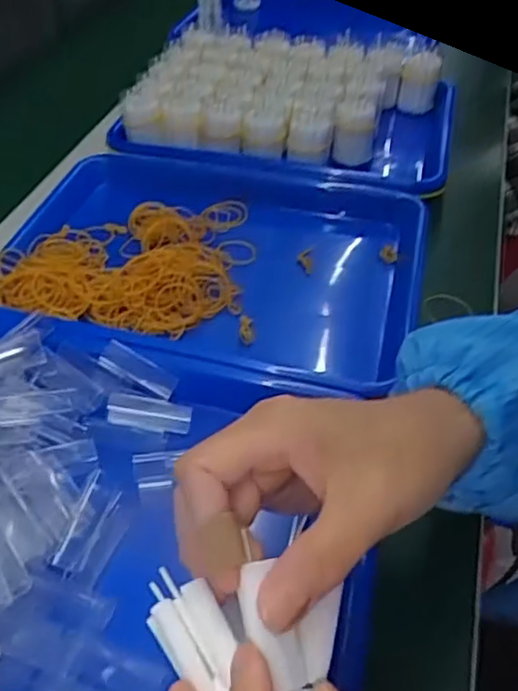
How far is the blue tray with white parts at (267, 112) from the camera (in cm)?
72.1
